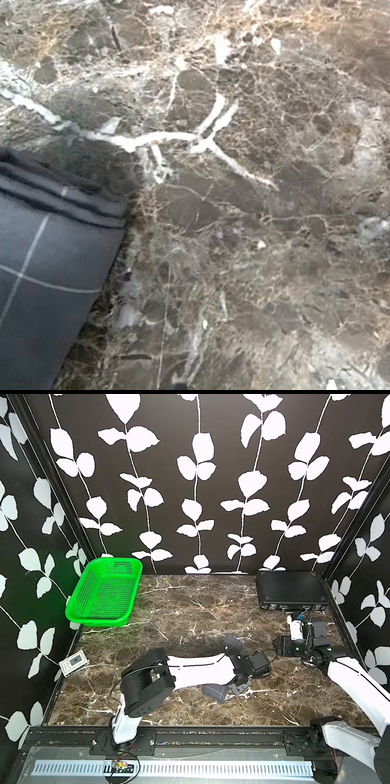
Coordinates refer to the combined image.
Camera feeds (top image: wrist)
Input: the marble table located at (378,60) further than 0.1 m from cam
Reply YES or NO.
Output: YES
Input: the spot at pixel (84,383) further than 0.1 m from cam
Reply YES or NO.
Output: YES
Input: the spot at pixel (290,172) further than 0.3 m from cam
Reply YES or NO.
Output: NO
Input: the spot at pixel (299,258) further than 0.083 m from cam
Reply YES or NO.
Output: YES
